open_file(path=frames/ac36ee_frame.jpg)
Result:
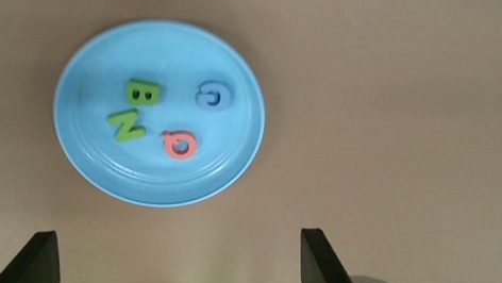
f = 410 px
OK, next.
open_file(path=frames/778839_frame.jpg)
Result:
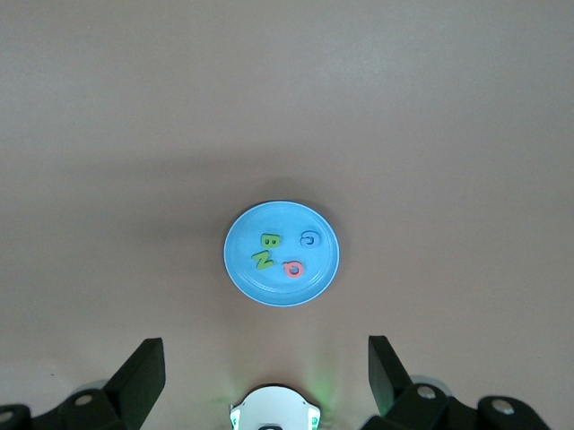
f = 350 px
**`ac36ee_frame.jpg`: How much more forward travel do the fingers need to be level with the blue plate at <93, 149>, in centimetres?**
Approx. 25.2 cm.

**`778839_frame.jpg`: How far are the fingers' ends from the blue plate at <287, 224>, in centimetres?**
Close to 43.5 cm.

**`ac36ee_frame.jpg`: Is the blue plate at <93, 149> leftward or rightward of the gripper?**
Left, no doubt.

